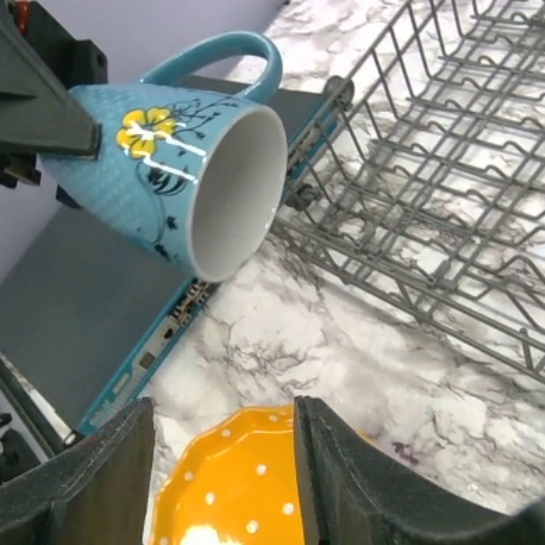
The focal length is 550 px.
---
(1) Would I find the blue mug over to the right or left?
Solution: Left.
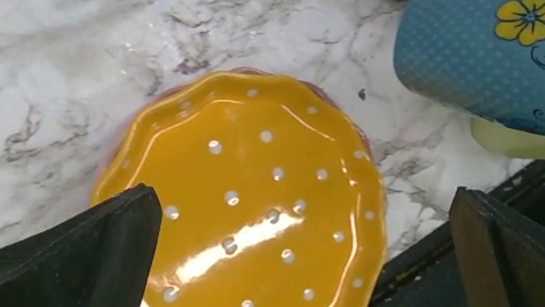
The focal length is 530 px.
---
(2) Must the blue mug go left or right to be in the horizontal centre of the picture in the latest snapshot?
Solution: Left.
